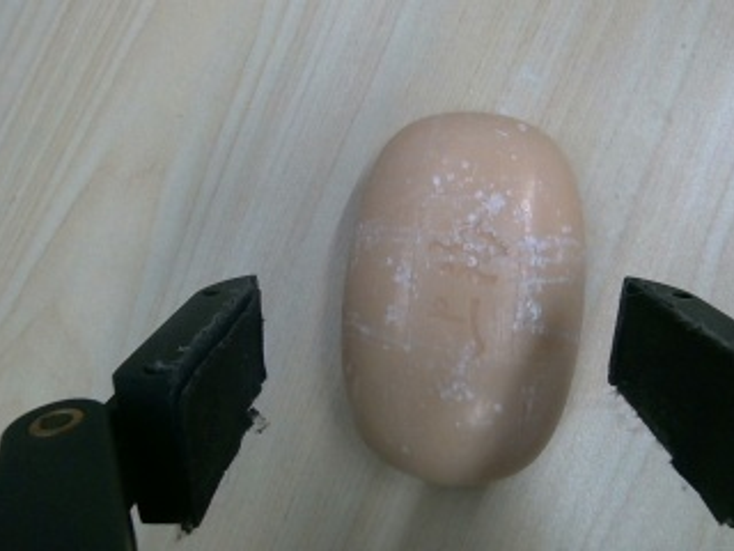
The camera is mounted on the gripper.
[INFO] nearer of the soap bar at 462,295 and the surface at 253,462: The soap bar at 462,295.
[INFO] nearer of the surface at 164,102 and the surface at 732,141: The surface at 732,141.
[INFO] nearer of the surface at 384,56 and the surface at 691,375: The surface at 691,375.
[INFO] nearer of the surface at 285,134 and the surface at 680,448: The surface at 680,448.
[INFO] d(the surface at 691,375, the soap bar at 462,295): 0.050 m.
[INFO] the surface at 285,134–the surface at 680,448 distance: 0.126 m.
